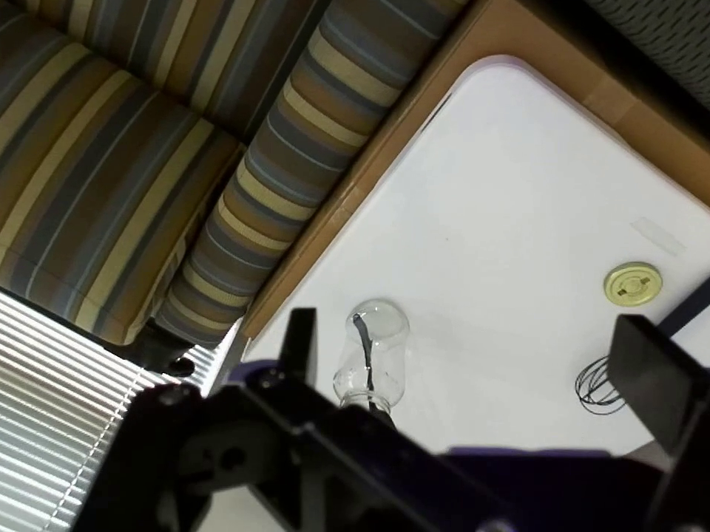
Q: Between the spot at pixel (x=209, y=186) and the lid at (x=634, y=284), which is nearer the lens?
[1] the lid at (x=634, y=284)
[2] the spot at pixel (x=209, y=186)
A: 1
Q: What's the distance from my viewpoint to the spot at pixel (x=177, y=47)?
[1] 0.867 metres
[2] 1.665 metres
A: 1
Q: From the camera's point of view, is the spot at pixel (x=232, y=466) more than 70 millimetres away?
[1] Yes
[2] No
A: 1
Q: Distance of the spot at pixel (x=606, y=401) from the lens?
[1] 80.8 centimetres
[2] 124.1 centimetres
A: 1
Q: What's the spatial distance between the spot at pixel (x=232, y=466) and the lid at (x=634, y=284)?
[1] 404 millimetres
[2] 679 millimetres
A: 2
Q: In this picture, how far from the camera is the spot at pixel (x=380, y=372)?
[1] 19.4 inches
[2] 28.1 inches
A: 2
